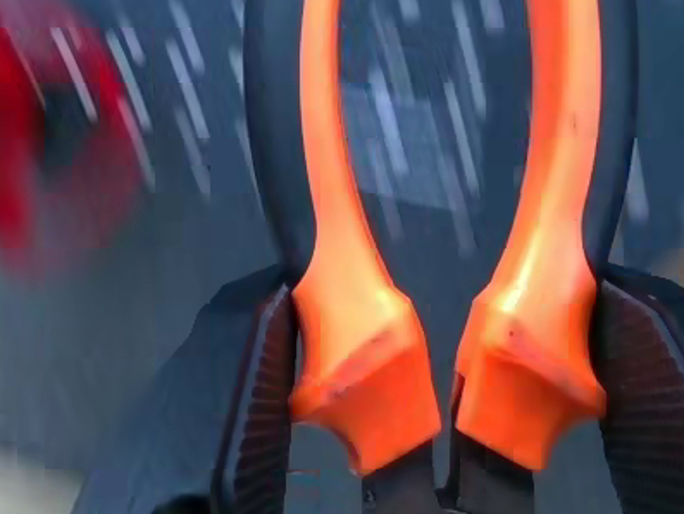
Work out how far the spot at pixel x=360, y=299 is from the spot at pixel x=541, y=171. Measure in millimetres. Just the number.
28

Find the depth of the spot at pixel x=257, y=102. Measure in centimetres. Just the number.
8.4

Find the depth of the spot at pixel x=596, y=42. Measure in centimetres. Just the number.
8.0

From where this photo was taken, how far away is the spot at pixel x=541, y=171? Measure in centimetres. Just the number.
8.4

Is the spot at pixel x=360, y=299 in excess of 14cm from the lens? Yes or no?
No.

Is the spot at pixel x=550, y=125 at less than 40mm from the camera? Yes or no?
No.

